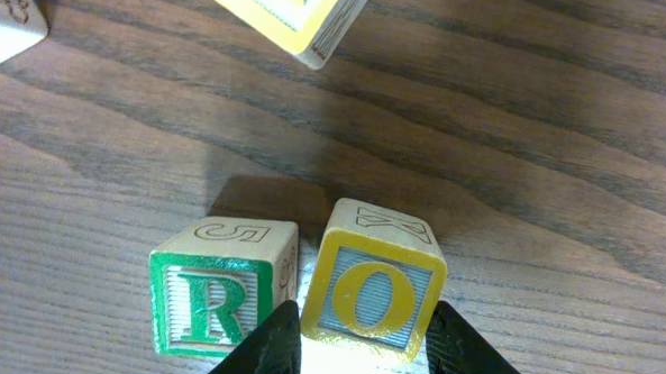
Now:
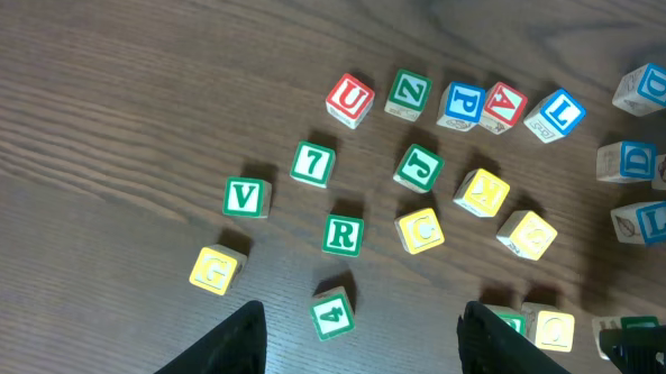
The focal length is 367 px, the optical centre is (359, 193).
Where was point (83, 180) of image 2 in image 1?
out of view
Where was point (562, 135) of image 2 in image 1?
out of view
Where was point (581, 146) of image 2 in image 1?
out of view
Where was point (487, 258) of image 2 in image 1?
[219, 83]
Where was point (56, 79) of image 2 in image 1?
out of view
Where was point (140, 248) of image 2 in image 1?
out of view
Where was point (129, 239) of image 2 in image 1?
out of view
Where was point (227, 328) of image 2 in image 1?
on the gripper
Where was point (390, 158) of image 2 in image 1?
out of view
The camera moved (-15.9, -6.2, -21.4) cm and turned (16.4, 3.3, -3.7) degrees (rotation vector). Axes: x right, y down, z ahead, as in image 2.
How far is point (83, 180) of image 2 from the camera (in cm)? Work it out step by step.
In image 1: out of view, so can't triangulate
Depth ≈ 31.5 cm
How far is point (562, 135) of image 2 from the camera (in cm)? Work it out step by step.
In image 1: out of view, so can't triangulate
Depth ≈ 30.2 cm
